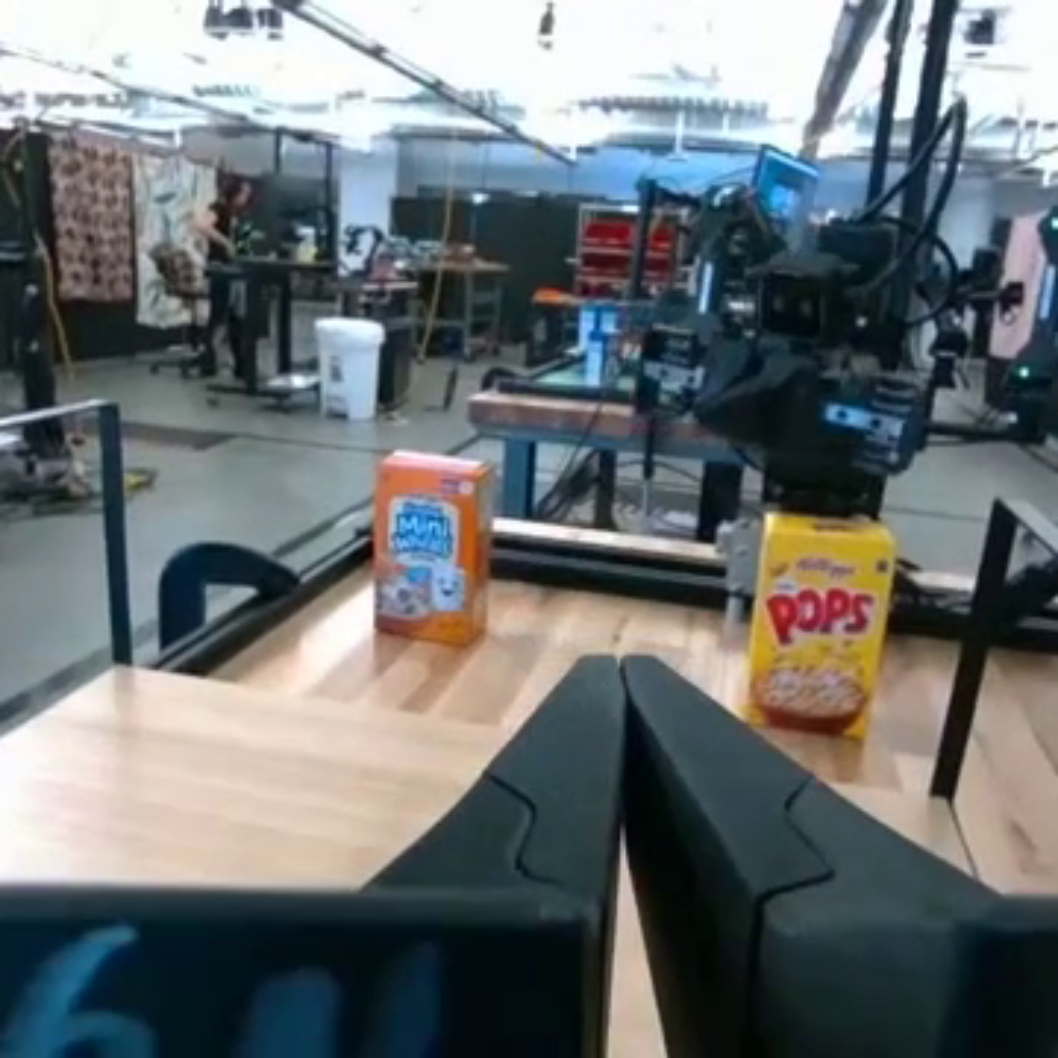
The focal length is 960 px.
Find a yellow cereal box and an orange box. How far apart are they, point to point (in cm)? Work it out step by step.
Yellow cereal box: pixel (824, 574), depth ≈ 54.5 cm
Orange box: pixel (433, 515), depth ≈ 64.0 cm
Gap in the image plane ≈ 23.7 cm
Depth gap = 64.0 − 54.5 = 9.5 cm
Straight-line distance = √(gap in the image plane² + depth gap²) = √(23.7² + 9.5²) = 25.5 cm
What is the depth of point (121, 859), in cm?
33.4
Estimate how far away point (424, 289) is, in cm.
472.3
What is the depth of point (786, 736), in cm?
55.8
